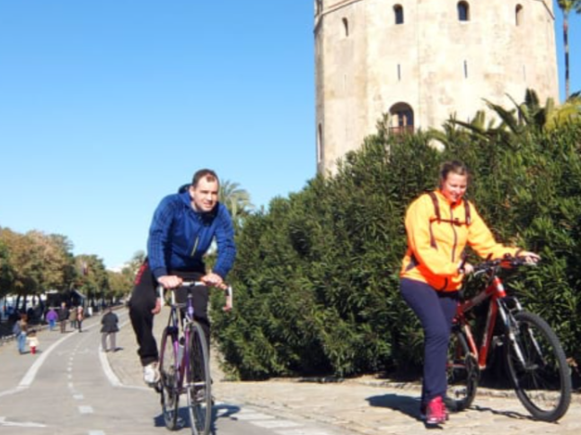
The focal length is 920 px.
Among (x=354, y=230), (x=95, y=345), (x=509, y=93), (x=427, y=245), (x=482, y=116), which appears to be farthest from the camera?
(x=95, y=345)

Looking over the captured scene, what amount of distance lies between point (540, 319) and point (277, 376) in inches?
424

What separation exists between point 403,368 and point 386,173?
267 centimetres

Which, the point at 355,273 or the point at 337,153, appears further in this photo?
the point at 337,153

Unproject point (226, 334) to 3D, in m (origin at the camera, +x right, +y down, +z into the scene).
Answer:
(-1.25, 2.30, 18.29)

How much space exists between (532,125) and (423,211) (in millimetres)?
5031

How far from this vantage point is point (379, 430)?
24.1 feet

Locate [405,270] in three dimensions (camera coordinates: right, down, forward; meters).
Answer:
(0.91, 0.42, 7.29)

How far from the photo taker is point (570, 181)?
8919 mm

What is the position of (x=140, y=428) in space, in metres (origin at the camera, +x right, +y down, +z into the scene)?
(-1.31, 1.84, 8.13)

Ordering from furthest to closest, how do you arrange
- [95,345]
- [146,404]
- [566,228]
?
1. [95,345]
2. [146,404]
3. [566,228]

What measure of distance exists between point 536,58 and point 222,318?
34.7 metres

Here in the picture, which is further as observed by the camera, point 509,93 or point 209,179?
point 509,93

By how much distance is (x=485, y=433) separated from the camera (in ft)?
22.4

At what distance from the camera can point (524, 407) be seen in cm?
762

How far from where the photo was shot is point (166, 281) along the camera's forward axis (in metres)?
6.81

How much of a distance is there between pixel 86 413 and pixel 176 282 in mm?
3863

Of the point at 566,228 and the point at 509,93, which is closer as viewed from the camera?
the point at 566,228

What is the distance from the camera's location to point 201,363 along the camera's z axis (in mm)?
6665

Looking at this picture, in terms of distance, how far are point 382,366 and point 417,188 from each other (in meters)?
2.80

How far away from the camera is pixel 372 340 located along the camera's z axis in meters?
12.7

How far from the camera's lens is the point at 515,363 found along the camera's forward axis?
7346 millimetres

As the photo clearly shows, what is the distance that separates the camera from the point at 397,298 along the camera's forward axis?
11.6 metres
